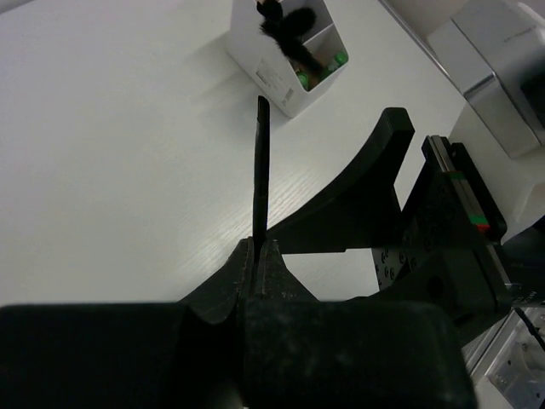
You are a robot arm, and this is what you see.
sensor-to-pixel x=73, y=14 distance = 17.2 inches
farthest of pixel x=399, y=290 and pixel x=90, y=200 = pixel x=90, y=200
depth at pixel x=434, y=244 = 5.6 inches
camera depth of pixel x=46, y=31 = 16.6 inches
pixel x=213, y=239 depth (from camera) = 16.3 inches
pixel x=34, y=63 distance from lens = 16.1 inches
